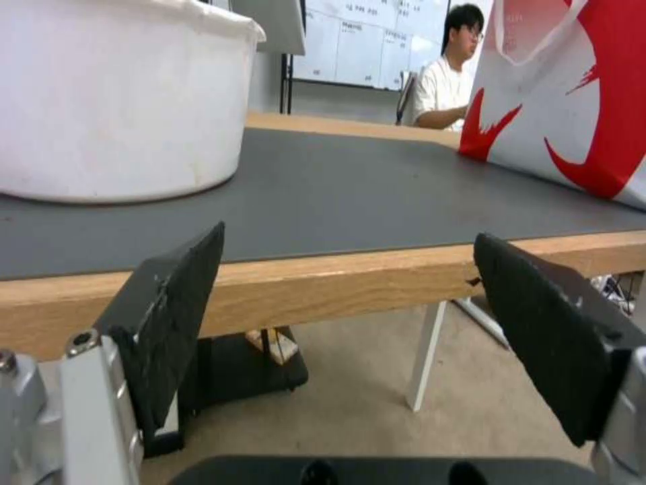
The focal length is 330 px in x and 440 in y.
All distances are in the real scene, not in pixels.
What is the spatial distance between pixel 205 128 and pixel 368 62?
3.056 metres

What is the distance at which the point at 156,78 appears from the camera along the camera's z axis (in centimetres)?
19.6

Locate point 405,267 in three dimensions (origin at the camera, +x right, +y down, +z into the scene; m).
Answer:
(0.052, 0.011, 0.205)

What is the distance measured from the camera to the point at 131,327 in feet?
0.248

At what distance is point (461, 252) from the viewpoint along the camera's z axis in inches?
8.97

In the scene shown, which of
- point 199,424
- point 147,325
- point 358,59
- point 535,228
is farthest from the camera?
point 358,59

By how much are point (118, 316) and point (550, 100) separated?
51.4cm

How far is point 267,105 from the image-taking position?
2951mm

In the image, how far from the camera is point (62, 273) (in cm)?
15.1

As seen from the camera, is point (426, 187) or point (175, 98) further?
point (426, 187)

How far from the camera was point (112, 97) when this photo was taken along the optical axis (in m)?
0.187

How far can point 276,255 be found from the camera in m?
0.189

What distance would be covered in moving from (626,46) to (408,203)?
287 mm

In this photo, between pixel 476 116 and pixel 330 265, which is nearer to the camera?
pixel 330 265

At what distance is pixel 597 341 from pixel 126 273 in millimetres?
179

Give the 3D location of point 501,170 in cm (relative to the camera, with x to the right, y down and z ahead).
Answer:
(27.1, -8.3, 49.0)

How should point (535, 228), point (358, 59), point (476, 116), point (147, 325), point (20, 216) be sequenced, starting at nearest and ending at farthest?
point (147, 325) < point (20, 216) < point (535, 228) < point (476, 116) < point (358, 59)

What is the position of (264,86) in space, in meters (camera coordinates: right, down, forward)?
(-0.512, -1.047, 2.888)

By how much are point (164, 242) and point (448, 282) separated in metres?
0.180

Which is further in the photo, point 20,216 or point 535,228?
point 535,228

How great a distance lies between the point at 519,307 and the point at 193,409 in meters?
1.160

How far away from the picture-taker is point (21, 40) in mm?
163

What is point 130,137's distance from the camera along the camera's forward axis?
0.200 m
